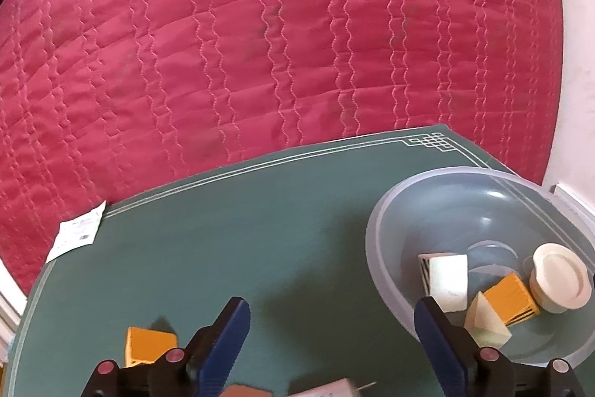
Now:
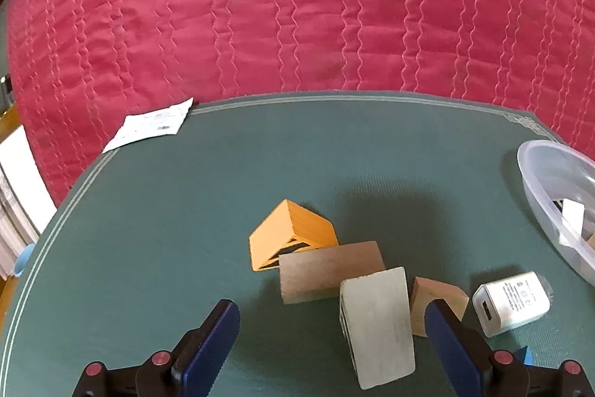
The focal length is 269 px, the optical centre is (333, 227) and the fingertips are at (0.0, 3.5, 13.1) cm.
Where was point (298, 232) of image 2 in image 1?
[134, 355]
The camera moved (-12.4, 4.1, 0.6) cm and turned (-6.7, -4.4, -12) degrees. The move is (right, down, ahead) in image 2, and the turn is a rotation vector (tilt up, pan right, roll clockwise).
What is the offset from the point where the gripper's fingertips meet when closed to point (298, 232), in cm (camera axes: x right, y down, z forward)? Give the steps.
Same point in image 1: (134, 355)
Lens distortion: too large to triangulate
Depth by eye ~ 15.0 cm
Right of the camera = (x - centre x) * depth / focal length = (298 - 333) * 15.0 / 269 = -2.0 cm
Down from the camera = (y - centre y) * depth / focal length = (232 - 227) * 15.0 / 269 = 0.3 cm
From the fingertips = (right, down, depth) - fingertips = (-2.0, 0.3, 15.0) - (0.0, 3.5, 13.1) = (-2.0, -3.2, 1.9) cm
Would the fingertips close on that exact spot? no
